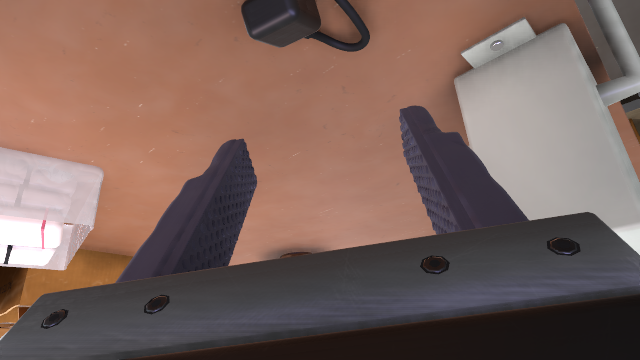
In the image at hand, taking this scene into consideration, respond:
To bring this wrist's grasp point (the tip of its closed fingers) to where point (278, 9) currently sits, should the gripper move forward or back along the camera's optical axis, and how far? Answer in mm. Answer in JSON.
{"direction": "forward", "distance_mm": 36}

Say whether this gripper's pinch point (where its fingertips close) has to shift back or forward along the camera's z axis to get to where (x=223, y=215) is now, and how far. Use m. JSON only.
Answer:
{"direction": "back", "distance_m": 0.043}

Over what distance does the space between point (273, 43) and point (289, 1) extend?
0.04 m

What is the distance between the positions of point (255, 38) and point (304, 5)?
34 millimetres

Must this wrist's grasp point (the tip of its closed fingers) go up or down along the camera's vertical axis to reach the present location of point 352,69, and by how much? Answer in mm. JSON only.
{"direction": "up", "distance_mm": 77}

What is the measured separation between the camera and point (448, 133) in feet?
0.46

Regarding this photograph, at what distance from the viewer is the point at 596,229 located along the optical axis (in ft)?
0.22

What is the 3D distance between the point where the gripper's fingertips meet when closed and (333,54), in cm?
15.5

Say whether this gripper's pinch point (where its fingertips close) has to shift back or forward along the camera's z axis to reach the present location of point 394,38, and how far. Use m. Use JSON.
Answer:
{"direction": "forward", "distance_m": 0.118}

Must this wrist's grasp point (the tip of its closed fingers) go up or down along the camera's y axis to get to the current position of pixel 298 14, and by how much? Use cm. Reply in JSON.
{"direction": "up", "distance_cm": 7.7}

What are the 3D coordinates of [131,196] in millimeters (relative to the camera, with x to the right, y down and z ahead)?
(-256, 22, 543)

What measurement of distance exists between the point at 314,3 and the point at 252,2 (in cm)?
4.0

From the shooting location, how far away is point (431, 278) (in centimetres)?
6.5

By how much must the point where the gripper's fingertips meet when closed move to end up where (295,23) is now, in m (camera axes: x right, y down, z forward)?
(-0.016, -0.074, 0.042)

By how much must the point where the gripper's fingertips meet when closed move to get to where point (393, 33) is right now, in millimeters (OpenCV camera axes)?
(53, -94, 113)

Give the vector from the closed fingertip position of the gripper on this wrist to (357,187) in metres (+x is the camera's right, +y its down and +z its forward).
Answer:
(0.050, 0.026, 0.375)

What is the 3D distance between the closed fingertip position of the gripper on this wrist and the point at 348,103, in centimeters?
20.1

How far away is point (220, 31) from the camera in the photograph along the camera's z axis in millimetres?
287

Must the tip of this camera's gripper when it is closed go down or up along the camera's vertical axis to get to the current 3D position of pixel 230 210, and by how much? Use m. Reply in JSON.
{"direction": "down", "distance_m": 0.026}

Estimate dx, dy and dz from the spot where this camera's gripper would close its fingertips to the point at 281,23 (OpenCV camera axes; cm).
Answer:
(-2.4, -7.3, 4.0)
